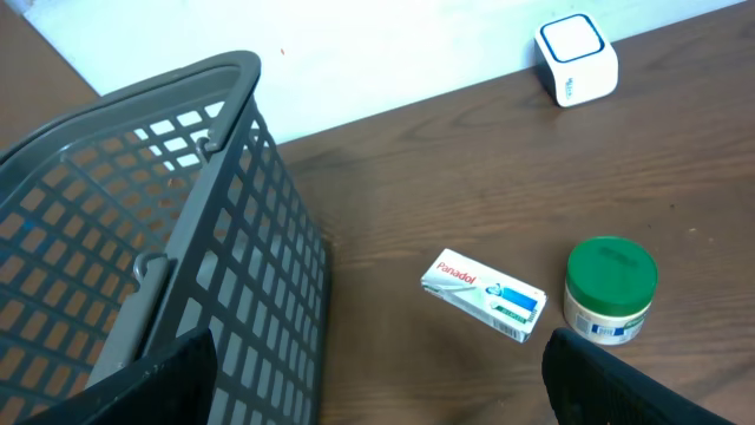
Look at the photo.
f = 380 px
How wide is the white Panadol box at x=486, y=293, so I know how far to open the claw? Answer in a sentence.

Measured across, the white Panadol box at x=486, y=293 comes to 51 millimetres.

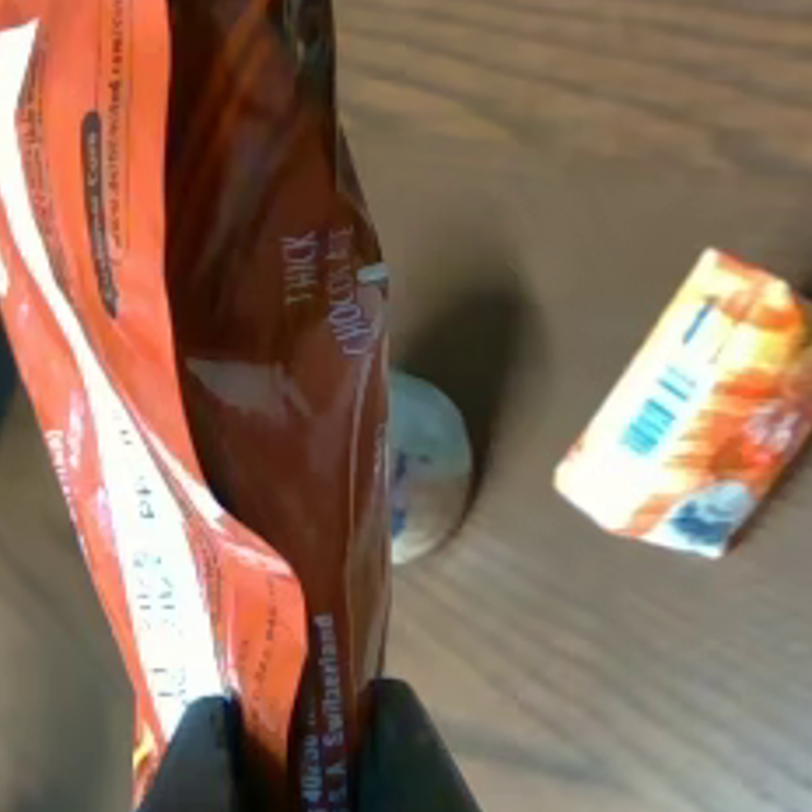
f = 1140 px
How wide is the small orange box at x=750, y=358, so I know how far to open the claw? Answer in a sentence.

Measured across, the small orange box at x=750, y=358 comes to 49 millimetres.

